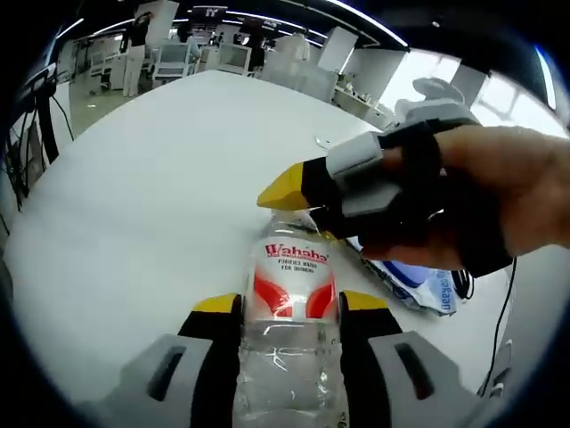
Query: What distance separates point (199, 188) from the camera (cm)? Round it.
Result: 18 cm
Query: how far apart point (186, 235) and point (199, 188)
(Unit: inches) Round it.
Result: 2 in
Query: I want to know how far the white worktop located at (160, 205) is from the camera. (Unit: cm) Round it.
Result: 14 cm
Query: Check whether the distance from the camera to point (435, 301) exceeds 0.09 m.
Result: Yes
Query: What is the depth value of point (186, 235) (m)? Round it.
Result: 0.14 m
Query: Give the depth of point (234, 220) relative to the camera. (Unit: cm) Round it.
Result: 17 cm
